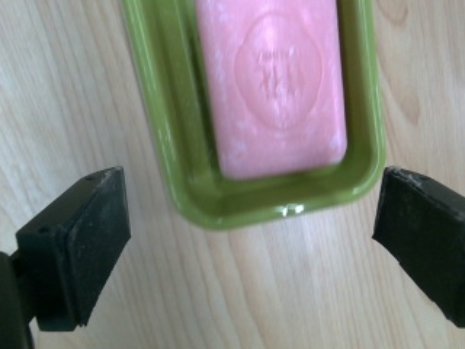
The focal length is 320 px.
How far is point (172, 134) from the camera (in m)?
0.121
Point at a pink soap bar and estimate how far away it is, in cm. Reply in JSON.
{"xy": [271, 45], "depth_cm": 10.9}
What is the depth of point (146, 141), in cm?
15.5
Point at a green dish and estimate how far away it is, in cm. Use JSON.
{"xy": [221, 202], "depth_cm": 13.2}
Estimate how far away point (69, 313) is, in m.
0.065
